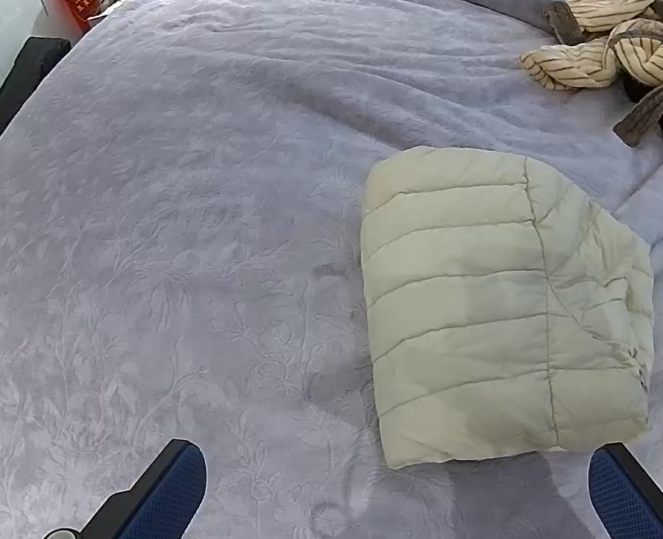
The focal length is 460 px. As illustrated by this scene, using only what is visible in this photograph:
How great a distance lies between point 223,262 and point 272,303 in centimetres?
8.2

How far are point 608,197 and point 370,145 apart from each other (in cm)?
30.6

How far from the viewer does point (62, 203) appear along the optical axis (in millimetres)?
564

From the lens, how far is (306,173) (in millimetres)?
549

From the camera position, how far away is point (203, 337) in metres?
0.428

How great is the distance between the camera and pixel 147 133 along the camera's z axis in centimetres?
63.0

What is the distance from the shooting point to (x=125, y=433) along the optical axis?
0.381m

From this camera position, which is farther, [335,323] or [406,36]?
[406,36]

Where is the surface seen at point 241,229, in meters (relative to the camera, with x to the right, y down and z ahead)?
(-0.101, -0.045, 0.507)

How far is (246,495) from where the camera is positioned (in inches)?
13.50

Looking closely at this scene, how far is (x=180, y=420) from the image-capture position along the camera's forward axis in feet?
1.265

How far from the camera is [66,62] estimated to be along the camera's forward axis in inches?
32.27

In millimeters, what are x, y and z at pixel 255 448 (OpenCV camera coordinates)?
(-67, 149, 367)

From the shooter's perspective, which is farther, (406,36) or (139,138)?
(406,36)

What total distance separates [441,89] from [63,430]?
0.658 meters

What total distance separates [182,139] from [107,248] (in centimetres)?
19.6

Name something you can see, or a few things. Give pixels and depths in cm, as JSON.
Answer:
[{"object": "lavender bed", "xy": [166, 221], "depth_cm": 52.5}]

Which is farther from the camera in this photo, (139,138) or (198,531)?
(139,138)
